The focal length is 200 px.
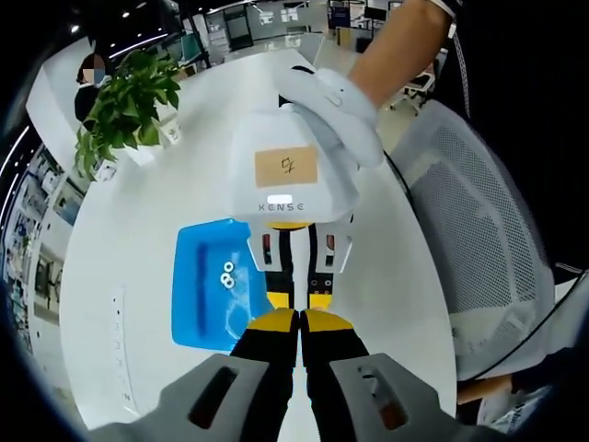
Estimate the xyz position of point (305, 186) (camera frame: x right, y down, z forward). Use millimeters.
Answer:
(3, -14, 76)

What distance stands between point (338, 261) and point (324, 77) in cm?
13.3

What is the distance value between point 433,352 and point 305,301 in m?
0.207

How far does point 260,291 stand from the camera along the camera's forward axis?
0.252 metres

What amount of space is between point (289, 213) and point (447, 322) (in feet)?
0.957

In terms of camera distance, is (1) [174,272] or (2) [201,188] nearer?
(1) [174,272]

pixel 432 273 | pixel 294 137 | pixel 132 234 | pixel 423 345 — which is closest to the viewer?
pixel 294 137

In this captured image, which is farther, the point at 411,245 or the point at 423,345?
the point at 411,245

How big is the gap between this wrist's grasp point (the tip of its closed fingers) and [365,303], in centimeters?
15.1

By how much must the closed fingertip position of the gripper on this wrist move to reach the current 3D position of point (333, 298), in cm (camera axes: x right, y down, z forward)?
(4.3, 4.3, 12.3)

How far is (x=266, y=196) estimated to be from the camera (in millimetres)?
79

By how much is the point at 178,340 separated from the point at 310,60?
49.70 inches

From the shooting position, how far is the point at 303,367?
19.5 centimetres

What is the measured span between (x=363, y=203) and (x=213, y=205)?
26.6 centimetres

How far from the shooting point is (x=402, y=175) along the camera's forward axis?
0.348 meters

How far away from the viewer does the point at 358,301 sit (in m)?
0.232

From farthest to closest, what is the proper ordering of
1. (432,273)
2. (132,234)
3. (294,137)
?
(132,234), (432,273), (294,137)

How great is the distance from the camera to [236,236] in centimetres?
27.9

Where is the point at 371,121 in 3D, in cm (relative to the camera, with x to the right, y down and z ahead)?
(3.0, -4.1, 6.7)

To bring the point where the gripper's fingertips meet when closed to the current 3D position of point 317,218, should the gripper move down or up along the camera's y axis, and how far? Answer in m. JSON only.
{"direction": "up", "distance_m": 0.060}

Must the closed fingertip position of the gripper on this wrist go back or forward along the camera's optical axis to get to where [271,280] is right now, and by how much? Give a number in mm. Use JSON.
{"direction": "forward", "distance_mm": 52}

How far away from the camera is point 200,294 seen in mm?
251

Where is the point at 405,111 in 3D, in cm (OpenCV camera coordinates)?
(124.6, -127.1, 173.5)

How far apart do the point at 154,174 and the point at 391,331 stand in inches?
24.86

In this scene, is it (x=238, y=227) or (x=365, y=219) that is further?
(x=365, y=219)

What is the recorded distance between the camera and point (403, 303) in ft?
0.723

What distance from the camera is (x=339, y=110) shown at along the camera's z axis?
0.065 m
